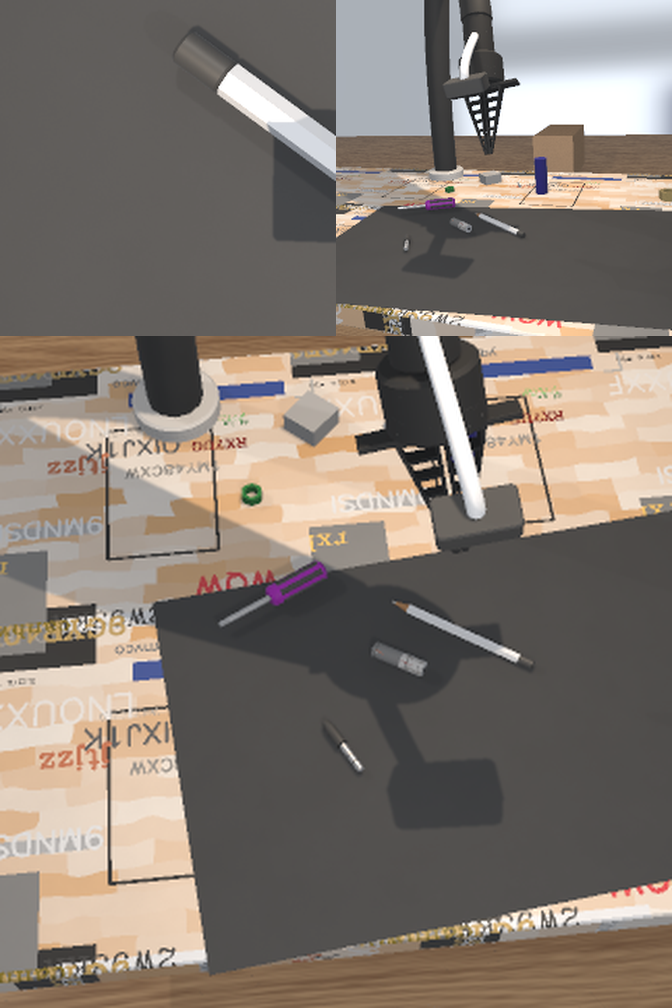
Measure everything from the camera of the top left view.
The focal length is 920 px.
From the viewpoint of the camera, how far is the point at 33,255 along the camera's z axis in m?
0.268

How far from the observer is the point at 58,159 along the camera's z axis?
0.261 metres

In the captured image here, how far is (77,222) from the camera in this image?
0.860ft

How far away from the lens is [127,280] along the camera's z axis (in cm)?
26.0
